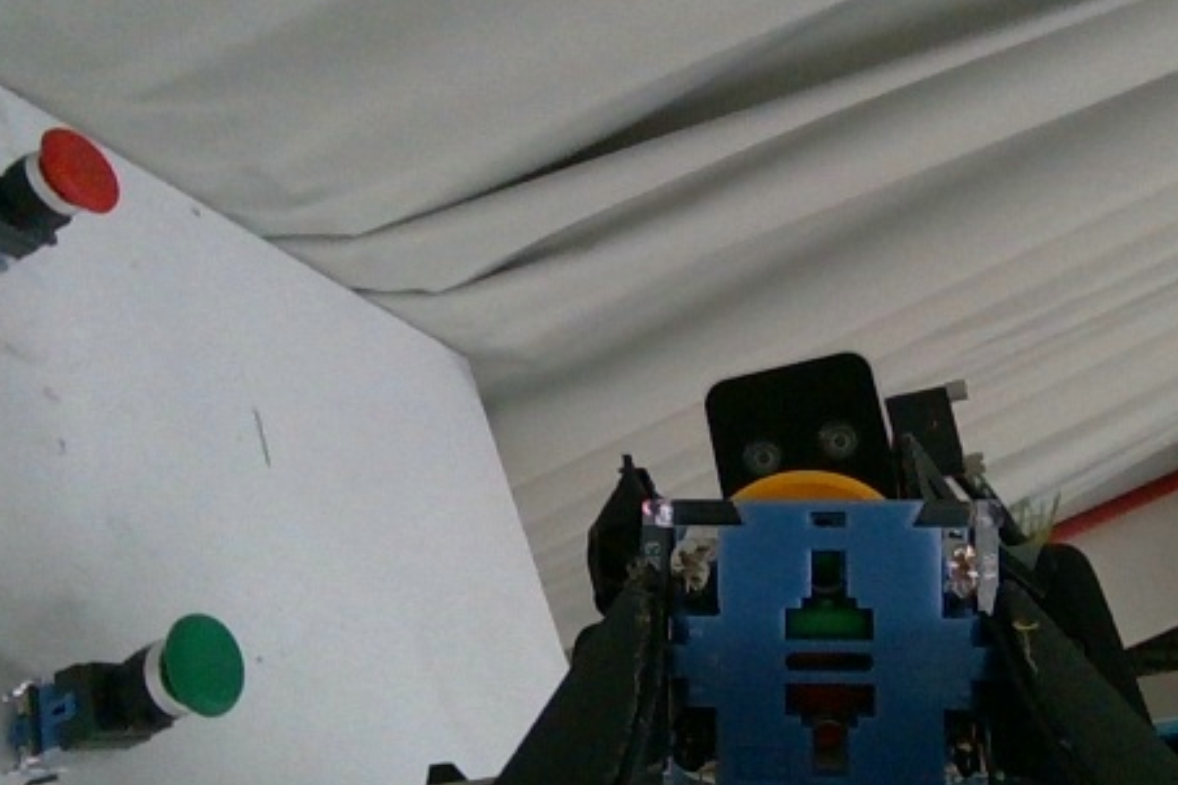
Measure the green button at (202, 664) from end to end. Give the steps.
Physical span: about 3.5 cm
Opposite edges: (202, 614), (202, 713)
Span in pixels = 713 - 614 = 99 px
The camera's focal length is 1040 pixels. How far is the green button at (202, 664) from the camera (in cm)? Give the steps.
Distance = focal length * physical span / span in pixels = 1040 * 3.5 / 99 = 36.8 cm
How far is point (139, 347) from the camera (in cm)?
52.6
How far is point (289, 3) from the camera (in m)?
0.506
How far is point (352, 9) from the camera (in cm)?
52.7
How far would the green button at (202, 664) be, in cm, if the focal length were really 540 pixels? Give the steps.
Distance = focal length * physical span / span in pixels = 540 * 3.5 / 99 = 19.1 cm
